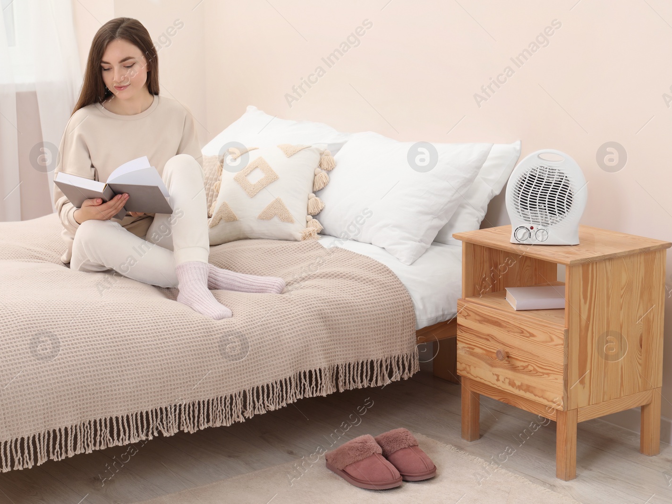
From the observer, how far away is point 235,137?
8.79 ft

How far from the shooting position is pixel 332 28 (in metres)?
2.68

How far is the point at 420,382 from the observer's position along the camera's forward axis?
7.45 feet

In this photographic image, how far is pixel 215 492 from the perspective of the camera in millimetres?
1548

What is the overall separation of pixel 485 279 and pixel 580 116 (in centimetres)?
52

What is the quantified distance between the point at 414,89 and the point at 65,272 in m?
1.27

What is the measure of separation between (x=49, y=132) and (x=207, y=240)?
175cm

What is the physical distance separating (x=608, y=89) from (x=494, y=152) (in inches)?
14.6

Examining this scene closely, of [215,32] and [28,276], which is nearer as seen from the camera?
[28,276]

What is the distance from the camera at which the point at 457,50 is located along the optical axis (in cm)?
221

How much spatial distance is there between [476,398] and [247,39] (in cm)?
203

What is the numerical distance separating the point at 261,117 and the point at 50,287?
1.34 metres

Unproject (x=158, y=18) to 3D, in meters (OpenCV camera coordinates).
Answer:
(-0.82, -1.09, 3.25)

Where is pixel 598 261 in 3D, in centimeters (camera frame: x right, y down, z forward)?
(58, 2, 156)

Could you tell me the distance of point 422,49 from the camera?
233 centimetres

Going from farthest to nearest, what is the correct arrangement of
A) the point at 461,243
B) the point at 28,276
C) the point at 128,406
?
the point at 461,243 → the point at 28,276 → the point at 128,406

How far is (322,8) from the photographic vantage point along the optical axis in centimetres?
271

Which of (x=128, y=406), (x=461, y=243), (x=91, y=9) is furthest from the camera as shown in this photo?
(x=91, y=9)

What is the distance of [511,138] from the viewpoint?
2099mm

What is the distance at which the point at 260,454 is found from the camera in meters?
1.75

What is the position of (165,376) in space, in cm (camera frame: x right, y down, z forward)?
(-36, 26, 146)

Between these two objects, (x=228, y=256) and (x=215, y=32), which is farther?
(x=215, y=32)
